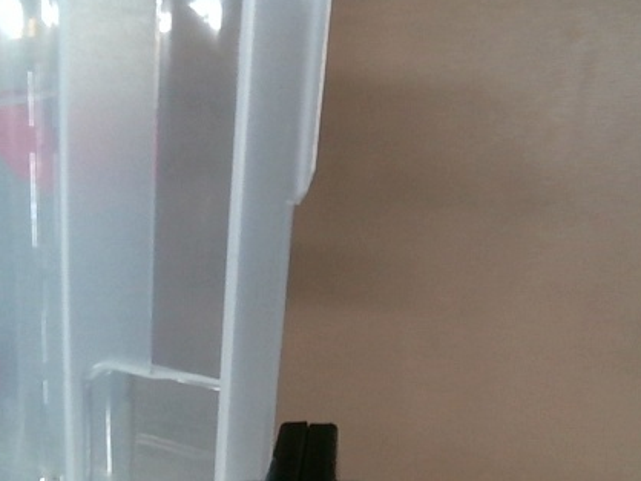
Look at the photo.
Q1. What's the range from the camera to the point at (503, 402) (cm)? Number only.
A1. 31.3

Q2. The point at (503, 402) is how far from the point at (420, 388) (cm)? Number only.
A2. 4.4

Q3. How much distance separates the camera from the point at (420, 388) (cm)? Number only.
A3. 32.2

